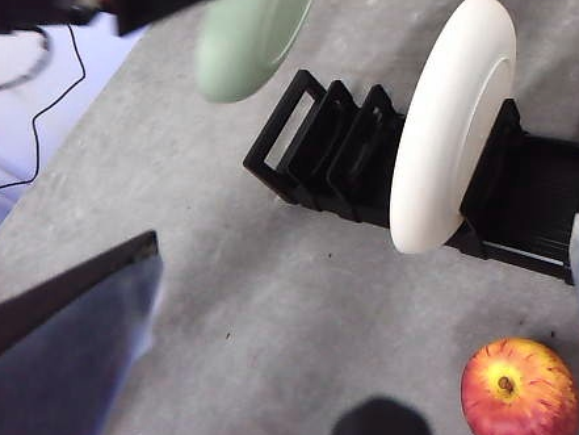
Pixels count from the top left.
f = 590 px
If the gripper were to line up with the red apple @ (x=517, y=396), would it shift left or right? Right
